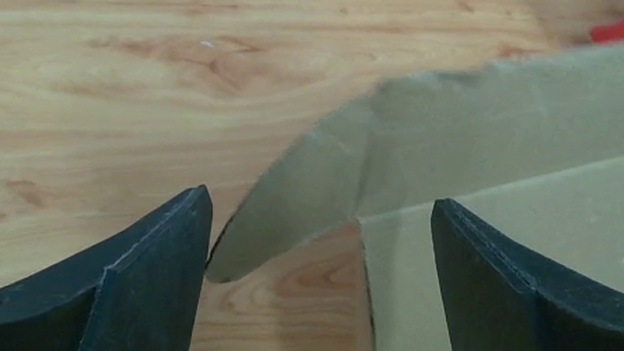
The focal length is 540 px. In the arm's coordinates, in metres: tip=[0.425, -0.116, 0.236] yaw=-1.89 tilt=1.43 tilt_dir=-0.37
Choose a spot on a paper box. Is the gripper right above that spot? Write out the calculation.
Paper box: pixel (609, 158)
Spot straight below the gripper: (194, 342)
Offset right in the picture: about 0.119 m
Offset up in the picture: about 0.040 m
Picture right, in the arm's axes = (cos(yaw), sin(yaw)) = (cos(-1.89), sin(-1.89)) = (-0.314, -0.949)
Picture up, in the arm's axes = (-sin(yaw), cos(yaw)) = (0.949, -0.314)
Move = offset right * picture right + offset up * picture up = 0.119 * (-0.314, -0.949) + 0.040 * (0.949, -0.314) = (0.001, -0.125) m
Goal = tip + move = (0.425, -0.116) + (0.001, -0.125) = (0.426, -0.241) m
Distance to move = sqrt(0.001^2 + (-0.125)^2) = 0.125 m
Lined up (within 0.02 m)? 0.125 >= 0.02, so no
